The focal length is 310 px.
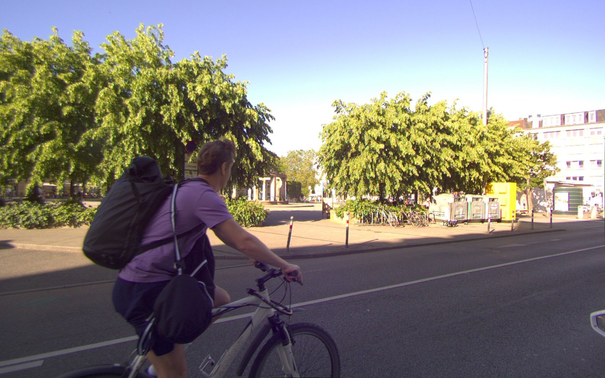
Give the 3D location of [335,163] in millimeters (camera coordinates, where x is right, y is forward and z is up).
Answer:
(1695, 17212, 1492)

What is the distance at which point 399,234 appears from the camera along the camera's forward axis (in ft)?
38.9

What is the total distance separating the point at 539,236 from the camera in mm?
12501

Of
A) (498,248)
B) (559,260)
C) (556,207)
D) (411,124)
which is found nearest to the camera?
(559,260)

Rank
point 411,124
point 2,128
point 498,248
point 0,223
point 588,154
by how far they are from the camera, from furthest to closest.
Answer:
point 588,154
point 411,124
point 0,223
point 2,128
point 498,248

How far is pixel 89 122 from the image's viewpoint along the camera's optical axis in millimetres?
12179

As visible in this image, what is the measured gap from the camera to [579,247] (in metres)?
9.55

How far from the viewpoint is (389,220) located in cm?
1527

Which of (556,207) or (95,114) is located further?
(556,207)

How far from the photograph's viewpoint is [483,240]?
11.5 m

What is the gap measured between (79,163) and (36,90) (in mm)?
2751

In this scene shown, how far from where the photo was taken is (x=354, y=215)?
51.9 feet

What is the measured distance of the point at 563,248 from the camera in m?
9.16

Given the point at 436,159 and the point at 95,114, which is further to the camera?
the point at 436,159

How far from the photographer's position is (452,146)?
18.4 metres

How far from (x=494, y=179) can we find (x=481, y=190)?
1.45 metres

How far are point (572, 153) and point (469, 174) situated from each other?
215 ft

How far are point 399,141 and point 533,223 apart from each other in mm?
9018

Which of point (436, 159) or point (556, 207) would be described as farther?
point (556, 207)

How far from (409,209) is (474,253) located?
346 inches

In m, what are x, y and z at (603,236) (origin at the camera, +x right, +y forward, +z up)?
(11.92, 12.36, -1.73)

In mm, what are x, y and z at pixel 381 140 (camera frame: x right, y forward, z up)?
(3890, 15843, 2475)

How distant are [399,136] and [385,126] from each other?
1.03 metres
